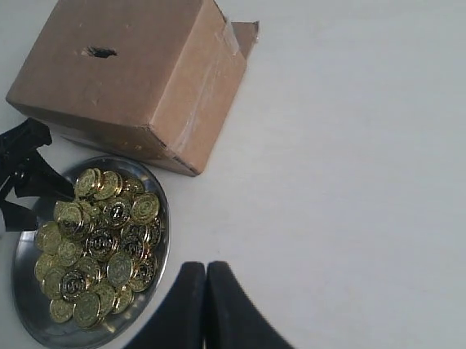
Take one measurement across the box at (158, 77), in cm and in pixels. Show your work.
Physical span ~ 21.8 cm
Endpoints: (42, 29), (229, 106)
Span in the image = sqrt((229 - 42)**2 + (106 - 29)**2) = 202 px
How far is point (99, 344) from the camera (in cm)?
38.2
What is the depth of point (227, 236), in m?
0.38
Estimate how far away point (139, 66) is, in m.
0.35
